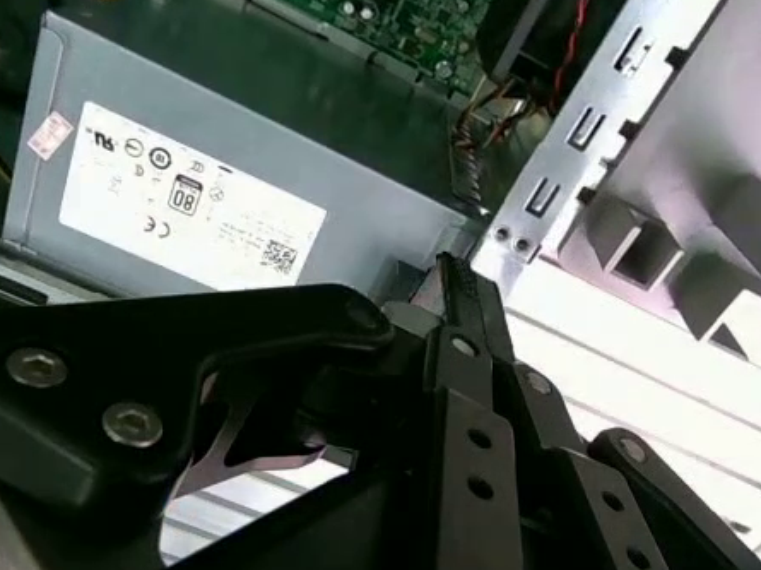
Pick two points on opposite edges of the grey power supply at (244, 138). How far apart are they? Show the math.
Actual span ≈ 15.1 cm
Edges: (21, 137), (447, 140)
Span in pixels = √((447 − 21)² + (140 − 137)²) = 426 px
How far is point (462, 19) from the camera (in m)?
0.311
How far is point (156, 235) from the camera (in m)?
0.219
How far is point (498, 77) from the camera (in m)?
0.189
